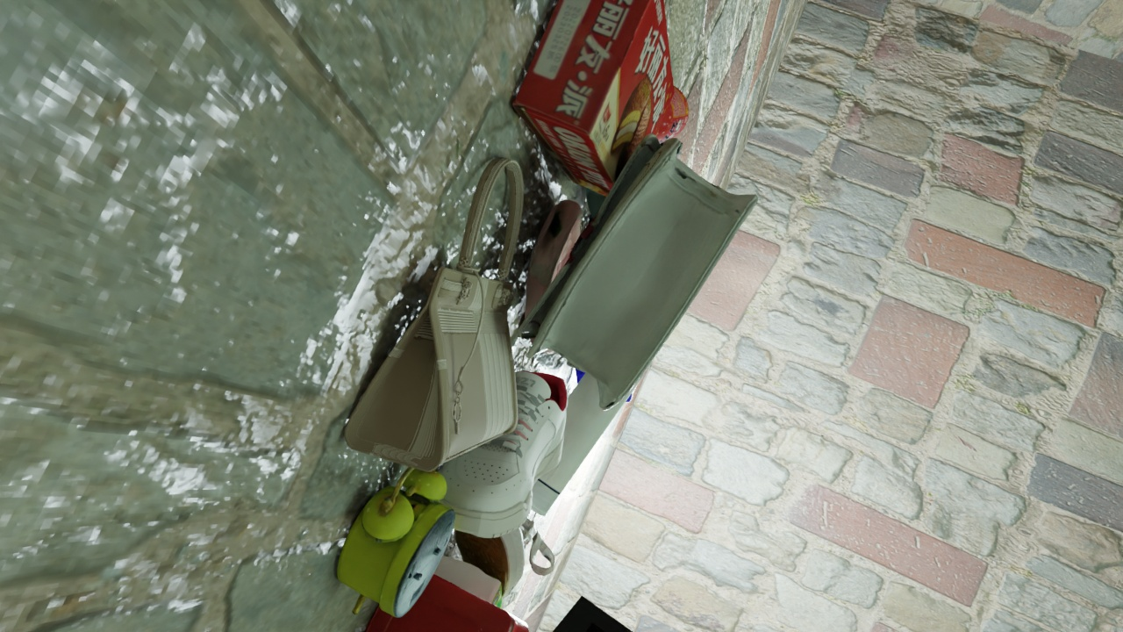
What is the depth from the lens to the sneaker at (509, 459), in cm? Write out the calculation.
Opposite edges: (565, 389), (455, 529)
Real size parallel to the image plane: about 16.1 cm
Size in the image = sqrt((565 - 455)^2 + (529 - 389)^2) = 178 px
Focal length: about 810 px
Depth = focal length * real size / size in the image = 810 * 16.1 / 178 = 73.3 cm
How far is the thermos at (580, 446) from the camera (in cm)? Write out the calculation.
Opposite edges: (595, 380), (537, 513)
Real size parallel to the image plane: about 19.0 cm
Size in the image = sqrt((595 - 537)^2 + (513 - 380)^2) = 145 px
Depth = focal length * real size / size in the image = 810 * 19.0 / 145 = 106.1 cm
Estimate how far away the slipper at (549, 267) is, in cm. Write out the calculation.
Opposite edges: (580, 205), (519, 330)
Real size parallel to the image plane: about 13.2 cm
Size in the image = sqrt((580 - 519)^2 + (330 - 205)^2) = 139 px
Depth = focal length * real size / size in the image = 810 * 13.2 / 139 = 76.9 cm
